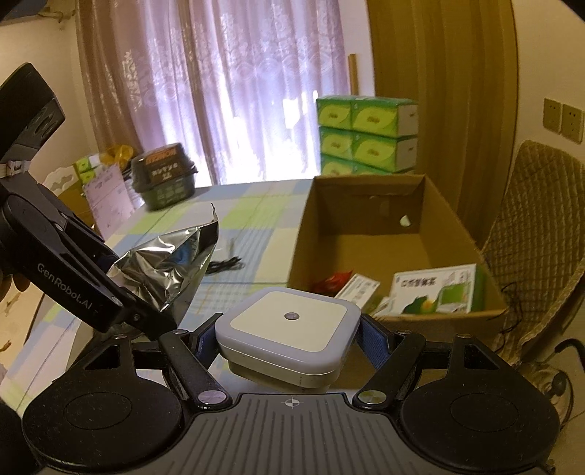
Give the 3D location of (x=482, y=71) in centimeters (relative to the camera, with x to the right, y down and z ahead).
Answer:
(57.0, -54.1, 52.8)

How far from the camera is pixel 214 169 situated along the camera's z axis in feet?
5.476

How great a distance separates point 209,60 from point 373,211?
4.757ft

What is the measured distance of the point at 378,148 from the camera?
0.576m

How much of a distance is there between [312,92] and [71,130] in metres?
1.799

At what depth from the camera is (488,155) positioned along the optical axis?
0.683 m

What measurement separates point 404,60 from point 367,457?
2.724 feet

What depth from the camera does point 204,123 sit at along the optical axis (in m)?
1.481

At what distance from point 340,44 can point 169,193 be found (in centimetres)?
121.3

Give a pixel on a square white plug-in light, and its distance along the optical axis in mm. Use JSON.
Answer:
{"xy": [289, 329], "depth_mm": 112}

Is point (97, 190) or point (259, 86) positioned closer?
point (97, 190)

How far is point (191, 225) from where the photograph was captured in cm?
67.0

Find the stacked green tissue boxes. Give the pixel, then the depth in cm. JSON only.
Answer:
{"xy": [366, 135], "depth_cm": 58.8}

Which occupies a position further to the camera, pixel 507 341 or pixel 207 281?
pixel 507 341

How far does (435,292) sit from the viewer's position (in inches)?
10.07

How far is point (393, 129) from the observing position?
0.518 metres

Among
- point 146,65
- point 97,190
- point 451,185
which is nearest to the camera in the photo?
point 451,185

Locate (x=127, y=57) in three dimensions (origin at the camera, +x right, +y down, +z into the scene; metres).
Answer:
(-1.091, -1.307, 1.222)

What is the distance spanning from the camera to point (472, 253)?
10.63 inches
